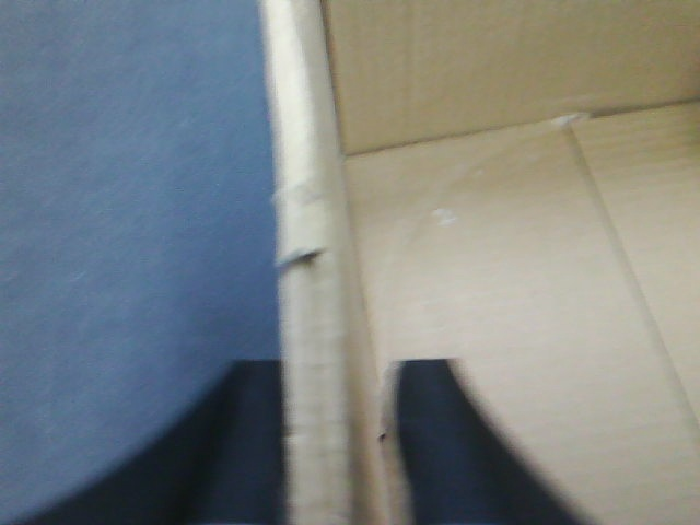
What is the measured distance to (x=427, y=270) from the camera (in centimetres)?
29.8

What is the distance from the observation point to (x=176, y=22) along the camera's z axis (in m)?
0.437

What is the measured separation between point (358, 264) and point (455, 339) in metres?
0.065

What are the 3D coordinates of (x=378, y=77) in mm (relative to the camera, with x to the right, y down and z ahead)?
(21, -82, 273)

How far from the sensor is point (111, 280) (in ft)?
1.156

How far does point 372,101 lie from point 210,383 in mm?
188

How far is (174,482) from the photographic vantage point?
0.218 feet

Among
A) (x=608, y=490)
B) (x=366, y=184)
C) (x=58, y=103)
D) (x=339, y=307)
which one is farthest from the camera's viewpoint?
(x=58, y=103)

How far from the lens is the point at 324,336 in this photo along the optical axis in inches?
3.54

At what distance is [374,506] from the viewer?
0.322ft

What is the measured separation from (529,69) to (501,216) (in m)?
0.081

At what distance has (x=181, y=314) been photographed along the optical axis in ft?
1.114

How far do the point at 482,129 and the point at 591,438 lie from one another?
17.9 centimetres

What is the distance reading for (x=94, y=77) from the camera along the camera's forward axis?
0.422m

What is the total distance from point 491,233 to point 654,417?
119mm

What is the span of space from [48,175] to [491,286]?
0.314 meters

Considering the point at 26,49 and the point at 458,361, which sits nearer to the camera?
the point at 458,361

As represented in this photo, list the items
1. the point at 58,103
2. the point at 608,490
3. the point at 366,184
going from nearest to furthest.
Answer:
the point at 608,490 → the point at 366,184 → the point at 58,103

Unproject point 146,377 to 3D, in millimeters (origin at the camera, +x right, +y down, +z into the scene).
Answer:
(-115, 84, 326)

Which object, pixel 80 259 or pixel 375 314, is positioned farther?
pixel 80 259

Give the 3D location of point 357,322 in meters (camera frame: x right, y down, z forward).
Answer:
(0.008, 0.034, 0.222)

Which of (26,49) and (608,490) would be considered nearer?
(608,490)

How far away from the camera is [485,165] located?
1.062 ft
